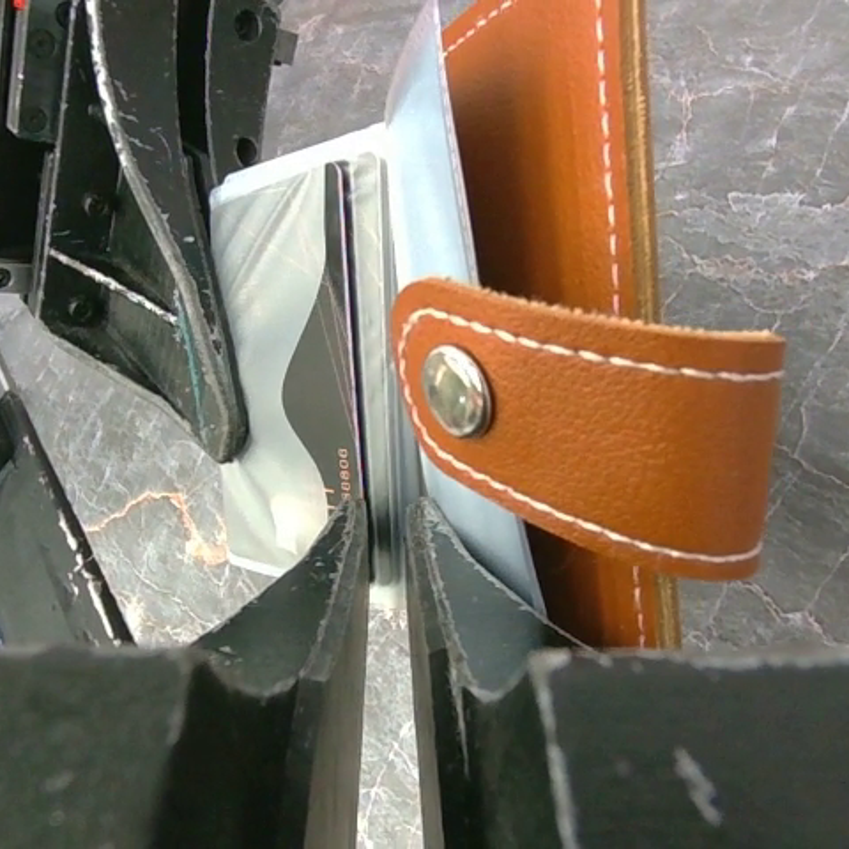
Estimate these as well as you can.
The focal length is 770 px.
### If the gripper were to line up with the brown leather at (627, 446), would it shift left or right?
right

